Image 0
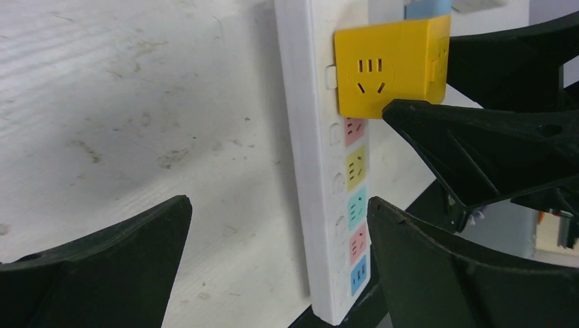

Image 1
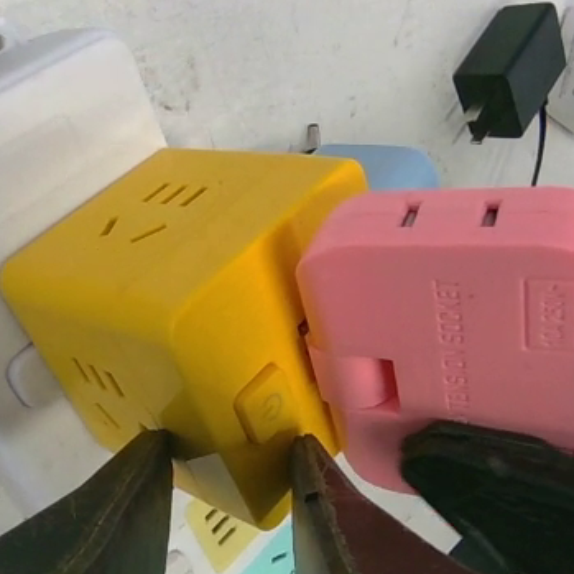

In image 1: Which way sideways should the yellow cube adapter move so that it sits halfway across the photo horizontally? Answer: right
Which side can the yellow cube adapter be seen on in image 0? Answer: right
